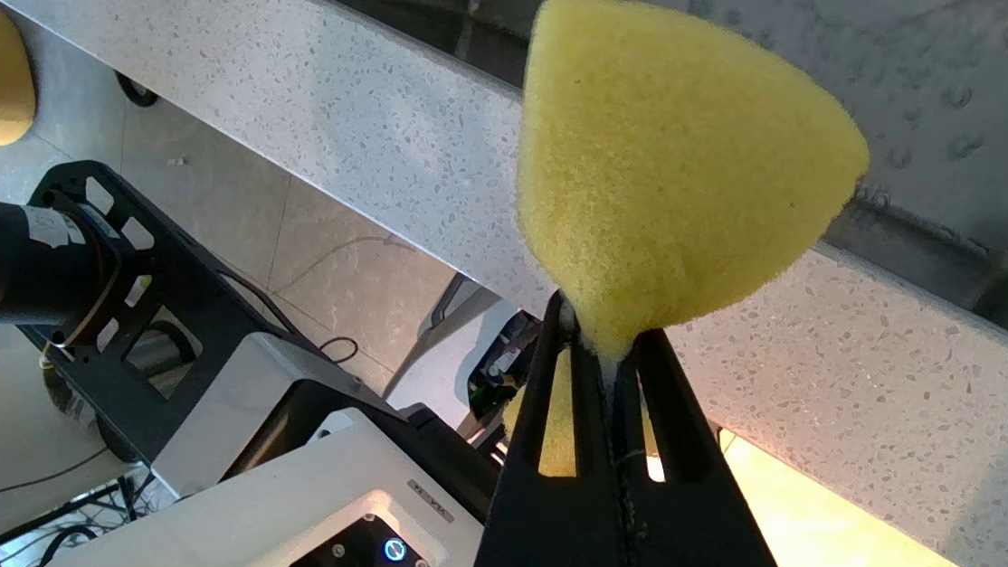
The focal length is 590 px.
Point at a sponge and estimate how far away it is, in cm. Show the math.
Location: (676, 171)
Edge pixels: (521, 225), (787, 62)
Size in pixels = √((787 - 521)² + (225 - 62)²) = 312 px
Physical size ≈ 4.9 cm
Depth = focal length · physical size / size in pixels = 590 · 4.9 / 312 = 9.3 cm
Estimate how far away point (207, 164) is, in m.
1.63
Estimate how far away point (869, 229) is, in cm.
41.7
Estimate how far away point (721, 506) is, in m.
0.08
